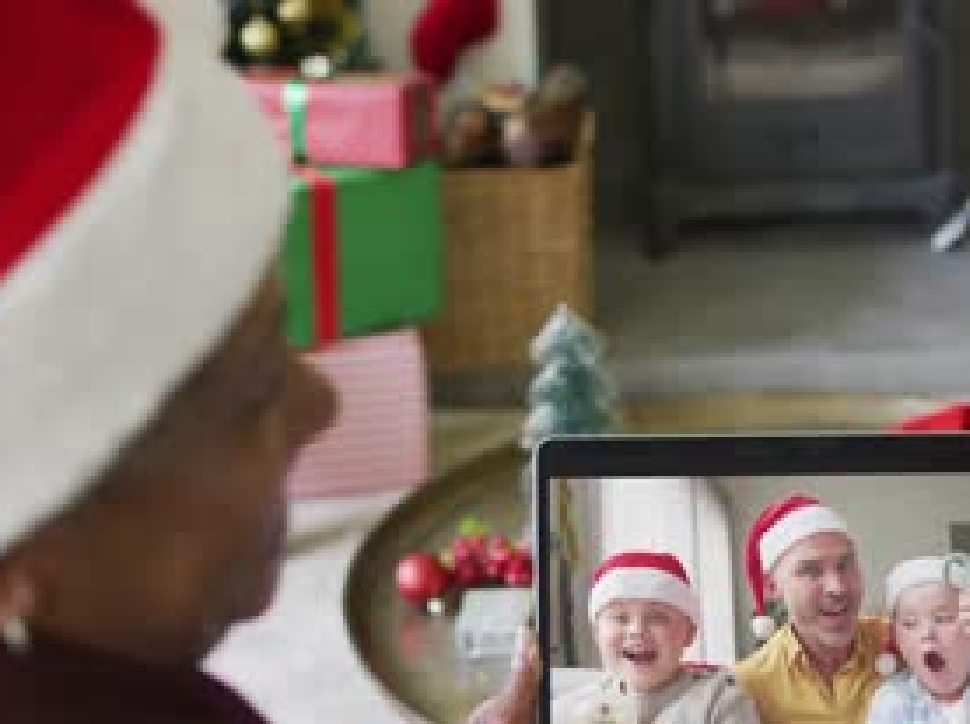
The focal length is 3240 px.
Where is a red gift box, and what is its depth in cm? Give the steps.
Pixel: (355, 120)
Endpoints: (260, 106), (435, 127)
Span in pixels = sqrt((435 - 260)^2 + (127 - 106)^2) = 176 px
Physical span: about 26.7 cm
Depth = focal length * physical span / span in pixels = 3240 * 26.7 / 176 = 491.5 cm
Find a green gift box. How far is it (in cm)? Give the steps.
Pixel: (362, 253)
Endpoints: (309, 344), (425, 162)
Span in pixels = sqrt((425 - 309)^2 + (344 - 162)^2) = 216 px
Physical span: about 32.9 cm
Depth = focal length * physical span / span in pixels = 3240 * 32.9 / 216 = 493.5 cm
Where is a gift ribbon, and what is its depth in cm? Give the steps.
Pixel: (323, 253)
Endpoints: (320, 173), (327, 341)
Span in pixels = sqrt((327 - 320)^2 + (341 - 173)^2) = 168 px
Physical span: about 25.4 cm
Depth = focal length * physical span / span in pixels = 3240 * 25.4 / 168 = 489.9 cm
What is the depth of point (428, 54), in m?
5.261
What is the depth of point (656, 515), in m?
3.267
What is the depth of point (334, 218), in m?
4.874
